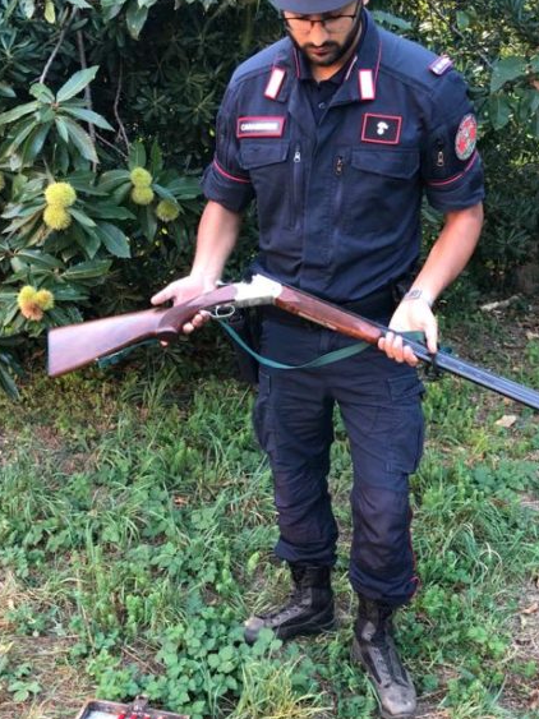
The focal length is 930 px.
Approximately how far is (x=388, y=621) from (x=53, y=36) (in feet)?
8.48

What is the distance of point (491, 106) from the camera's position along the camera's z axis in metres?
3.89

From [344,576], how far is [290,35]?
74.4 inches

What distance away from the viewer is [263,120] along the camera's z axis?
254cm

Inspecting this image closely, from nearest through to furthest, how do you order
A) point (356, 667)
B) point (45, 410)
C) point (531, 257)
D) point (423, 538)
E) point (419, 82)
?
1. point (419, 82)
2. point (356, 667)
3. point (423, 538)
4. point (45, 410)
5. point (531, 257)

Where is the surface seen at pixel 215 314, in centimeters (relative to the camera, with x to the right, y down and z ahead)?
(-15, -12, 263)

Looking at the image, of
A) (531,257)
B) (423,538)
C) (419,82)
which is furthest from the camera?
(531,257)

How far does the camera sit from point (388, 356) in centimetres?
259

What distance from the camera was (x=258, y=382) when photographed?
2.90 metres

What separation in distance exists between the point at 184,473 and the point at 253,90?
1.89 metres

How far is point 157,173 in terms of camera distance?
3.78 m

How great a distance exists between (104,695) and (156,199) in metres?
1.91

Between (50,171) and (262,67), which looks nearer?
(262,67)

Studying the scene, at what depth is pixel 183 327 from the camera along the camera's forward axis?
105 inches

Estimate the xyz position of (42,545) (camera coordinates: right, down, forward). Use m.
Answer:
(-0.88, 0.73, 3.55)

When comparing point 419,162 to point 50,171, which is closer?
point 419,162

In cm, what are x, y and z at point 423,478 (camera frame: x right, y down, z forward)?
(65, 50, 390)

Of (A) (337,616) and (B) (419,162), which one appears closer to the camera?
(B) (419,162)

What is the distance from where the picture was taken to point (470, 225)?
2.57 m

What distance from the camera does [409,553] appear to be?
2.75 meters

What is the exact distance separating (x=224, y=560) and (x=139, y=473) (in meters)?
0.71

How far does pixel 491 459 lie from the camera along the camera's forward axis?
13.7ft

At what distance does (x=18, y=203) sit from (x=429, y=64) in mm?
1678
